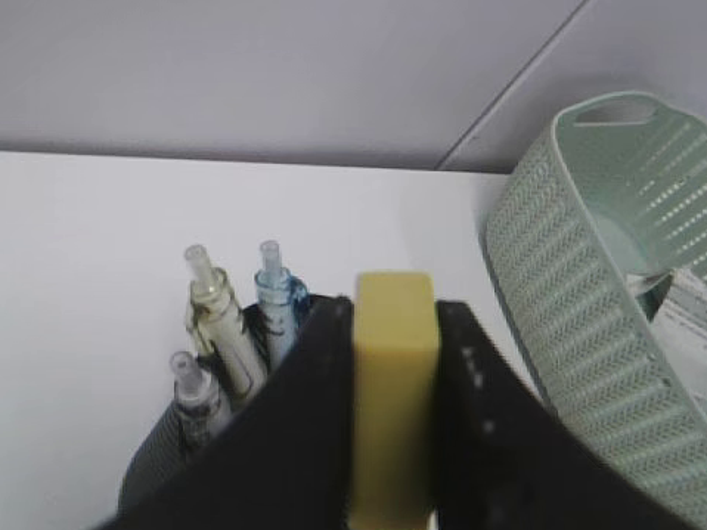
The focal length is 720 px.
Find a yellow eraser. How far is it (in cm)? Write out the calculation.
Pixel: (406, 510)
Opposite edges: (355, 403), (432, 406)
Size in pixels = sqrt((432 - 355)**2 + (406 - 403)**2) = 77 px
Actual size ~ 1.1 cm
Distance = focal length * actual size / size in pixels = 720 * 1.1 / 77 = 10.3 cm
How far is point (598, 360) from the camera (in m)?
0.336
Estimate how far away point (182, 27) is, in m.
0.307
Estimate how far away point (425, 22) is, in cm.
34.4
